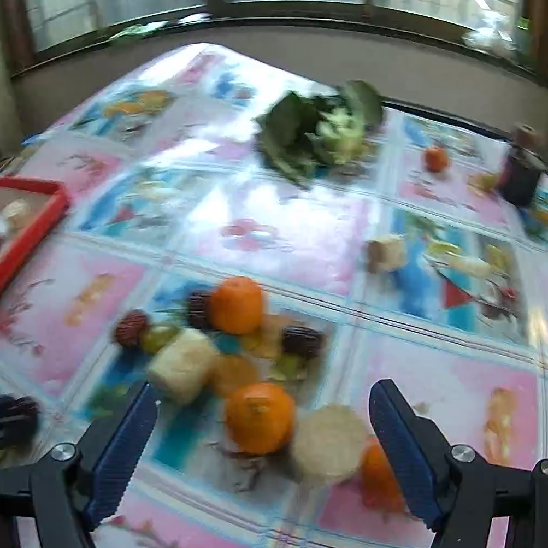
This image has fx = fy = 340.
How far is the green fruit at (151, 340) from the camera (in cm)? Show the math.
True size ≈ 2.3 cm
Endpoints: (141, 349), (171, 325)
Size in the image = sqrt((171 - 141)^2 + (349 - 325)^2) = 38 px
Depth = focal length * true size / size in the image = 340 * 2.3 / 38 = 20.6 cm
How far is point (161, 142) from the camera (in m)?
0.385
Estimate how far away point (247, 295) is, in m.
0.195
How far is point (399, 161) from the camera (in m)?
0.350
